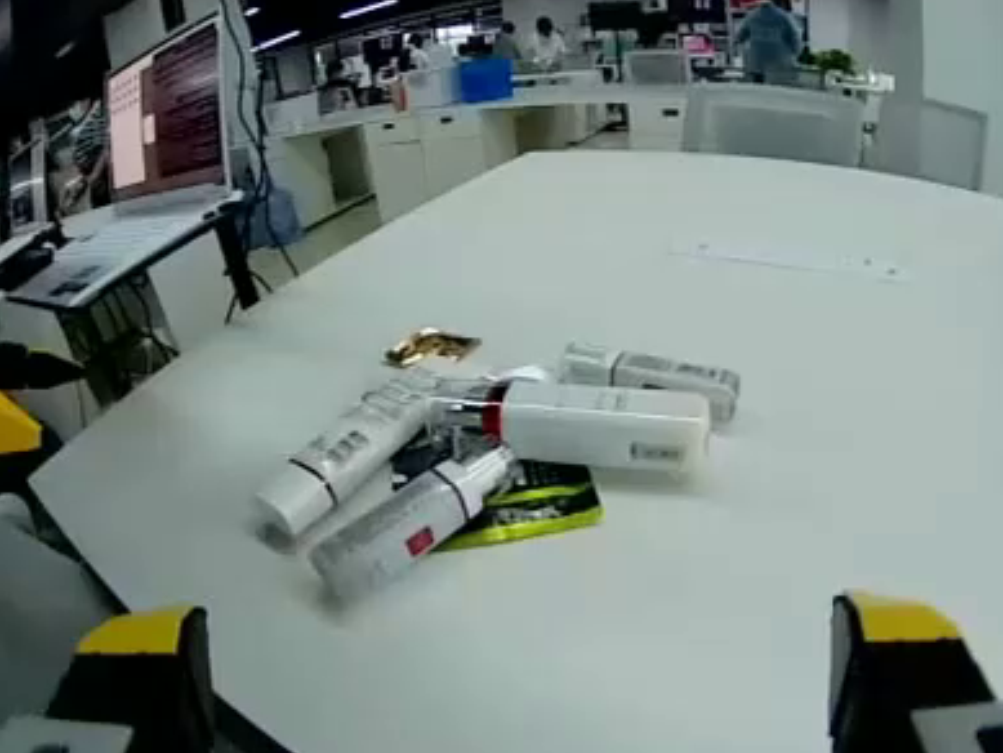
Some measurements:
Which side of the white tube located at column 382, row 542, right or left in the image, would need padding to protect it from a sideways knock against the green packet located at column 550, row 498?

Right

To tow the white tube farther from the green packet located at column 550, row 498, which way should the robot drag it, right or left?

Left

